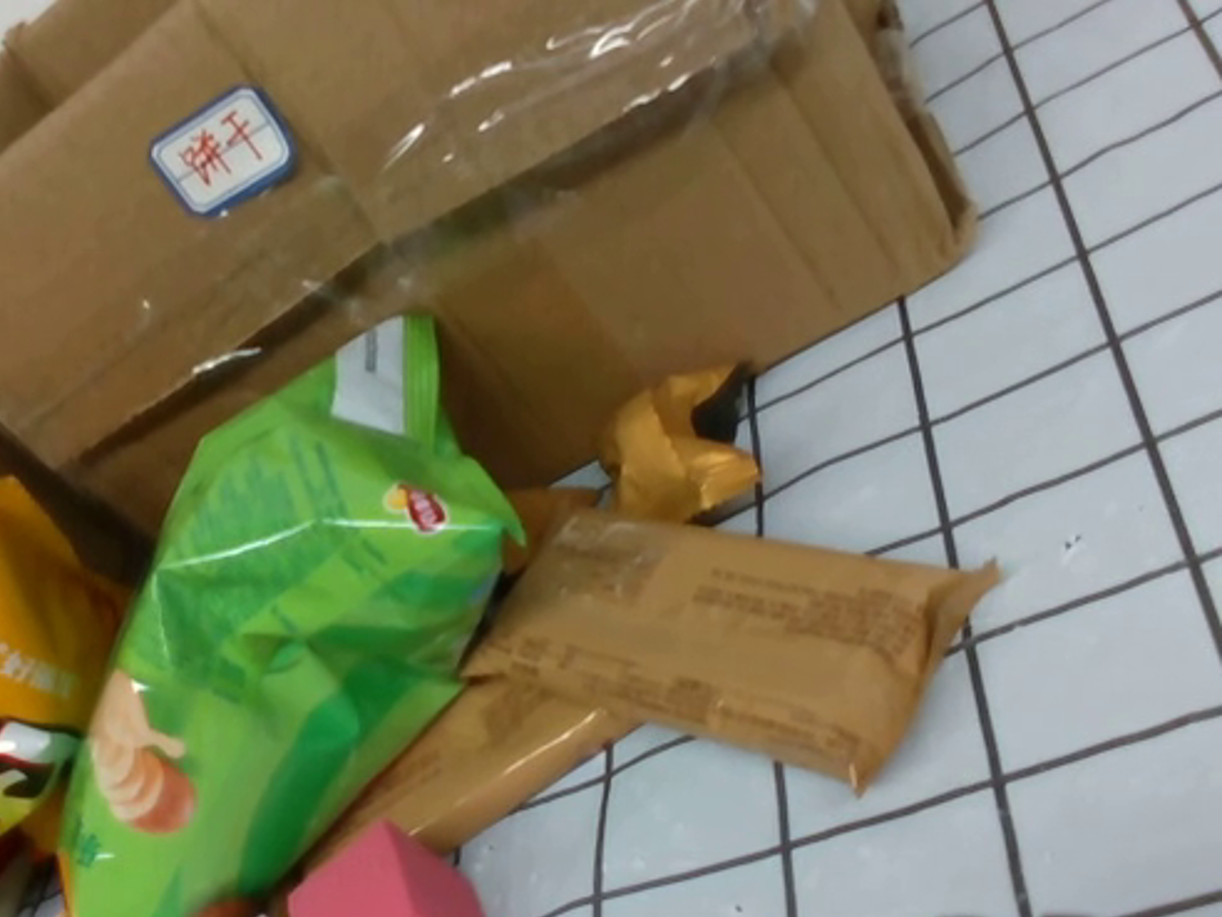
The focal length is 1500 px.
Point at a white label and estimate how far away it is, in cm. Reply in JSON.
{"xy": [232, 152], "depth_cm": 37.7}
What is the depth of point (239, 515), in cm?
33.4
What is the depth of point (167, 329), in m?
0.42
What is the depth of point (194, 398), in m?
0.44
